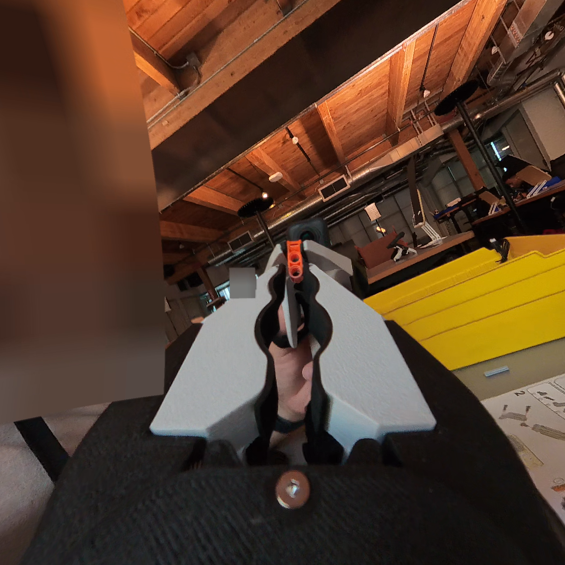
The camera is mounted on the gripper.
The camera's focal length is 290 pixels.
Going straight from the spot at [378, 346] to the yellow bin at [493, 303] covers 31 centimetres.
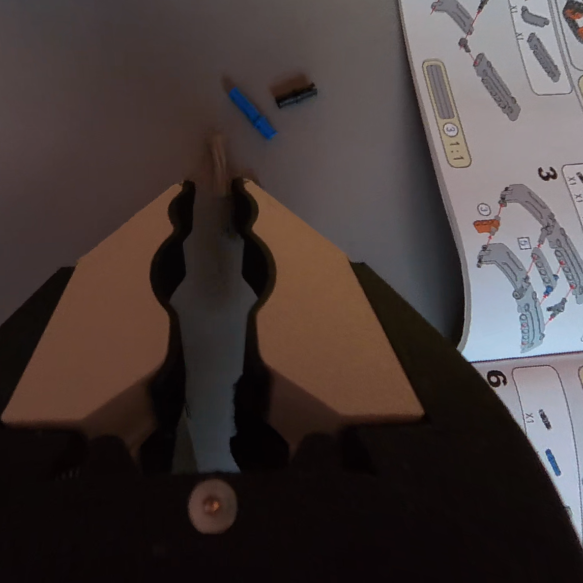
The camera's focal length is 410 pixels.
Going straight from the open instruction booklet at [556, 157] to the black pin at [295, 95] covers 10 centimetres.
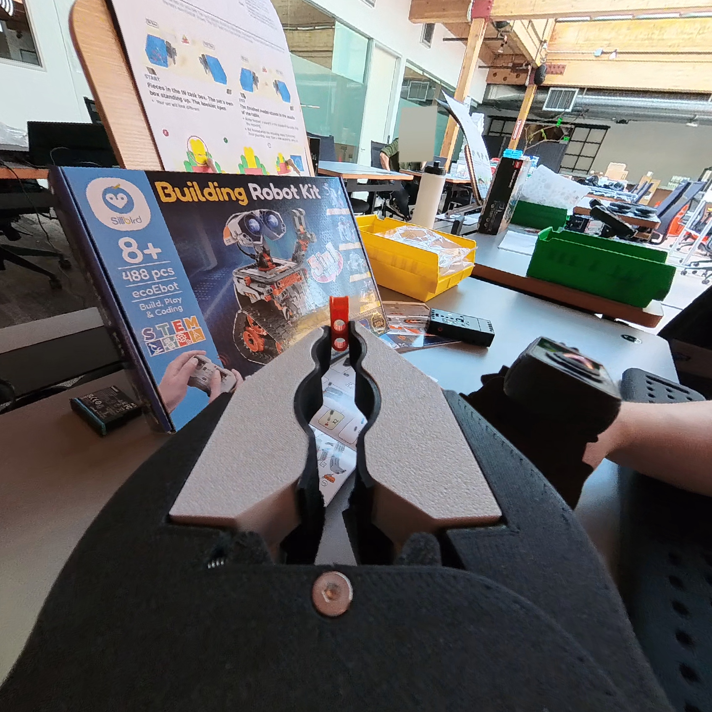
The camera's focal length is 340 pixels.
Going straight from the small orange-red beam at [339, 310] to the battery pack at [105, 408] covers 30 centimetres.
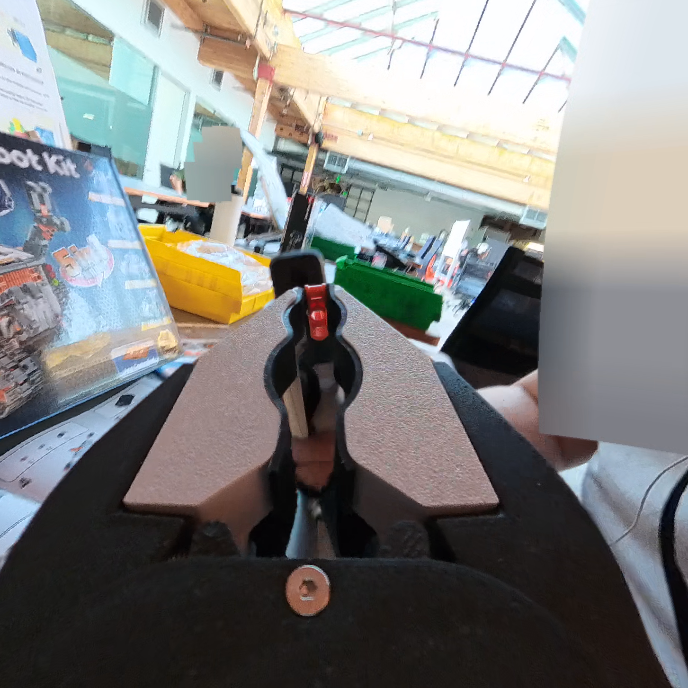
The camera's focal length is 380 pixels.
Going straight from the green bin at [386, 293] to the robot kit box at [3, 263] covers 79 centimetres.
